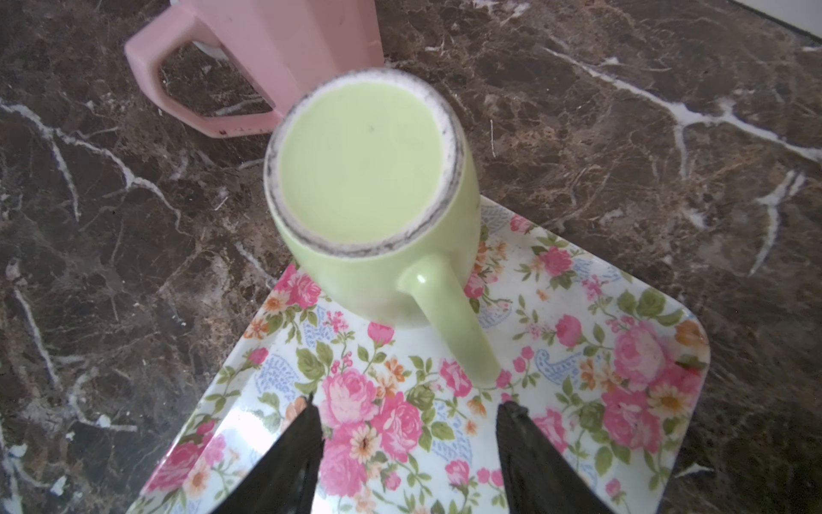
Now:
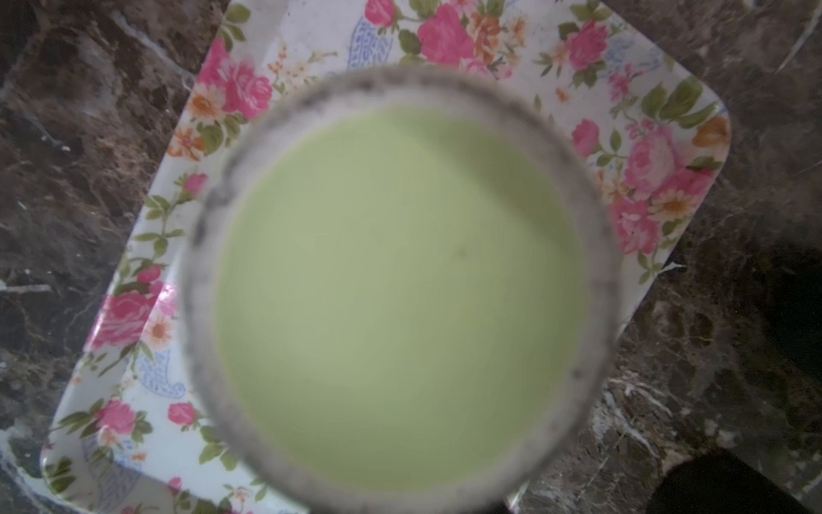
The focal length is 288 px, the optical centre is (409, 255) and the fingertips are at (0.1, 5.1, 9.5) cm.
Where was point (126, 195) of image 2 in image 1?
[209, 359]
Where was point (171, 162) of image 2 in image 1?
[244, 340]
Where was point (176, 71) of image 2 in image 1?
[263, 276]
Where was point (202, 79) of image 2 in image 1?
[277, 287]
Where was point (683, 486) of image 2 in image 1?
out of view
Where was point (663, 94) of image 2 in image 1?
[633, 298]
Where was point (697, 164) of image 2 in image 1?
[684, 361]
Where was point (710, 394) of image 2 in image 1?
out of view
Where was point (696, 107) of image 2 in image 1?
[666, 310]
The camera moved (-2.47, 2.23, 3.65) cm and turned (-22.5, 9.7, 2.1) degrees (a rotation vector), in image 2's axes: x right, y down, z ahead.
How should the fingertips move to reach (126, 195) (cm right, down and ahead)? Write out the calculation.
In image 1: (209, 359)
Lens distortion: small, but non-square pixels can throw off triangulation
Estimated depth ≈ 13.2 cm
Right of the camera ≈ -13.0 cm
Down from the camera ≈ -2.5 cm
From the fingertips = (right, down, depth) − fingertips = (-13.0, -2.5, 13.2) − (0.1, 5.1, 9.5) = (-13.1, -7.6, 3.7) cm
Is that point where the fingertips would close? no
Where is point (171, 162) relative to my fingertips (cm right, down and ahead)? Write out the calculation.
In image 1: (244, 340)
Lens distortion: small, but non-square pixels can throw off triangulation
Estimated depth ≈ 11.7 cm
Right of the camera ≈ -9.7 cm
Down from the camera ≈ -3.5 cm
From the fingertips = (right, down, depth) − fingertips = (-9.7, -3.5, 11.7) − (0.1, 5.1, 9.5) = (-9.8, -8.6, 2.2) cm
Is that point where the fingertips would close? no
